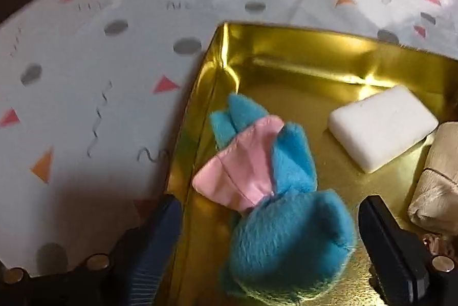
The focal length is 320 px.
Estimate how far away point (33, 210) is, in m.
0.184
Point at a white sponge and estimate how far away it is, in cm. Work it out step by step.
Position in the image: (375, 127)
Opposite edges: (365, 98), (402, 153)
Apparent span = √((402 − 365)² + (153 − 98)²) = 66 px
Physical span ≈ 5.5 cm
Distance from the camera = focal length × physical span / apparent span = 320 × 5.5 / 66 = 26.7 cm
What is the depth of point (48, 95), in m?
0.260
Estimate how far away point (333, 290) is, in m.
0.178
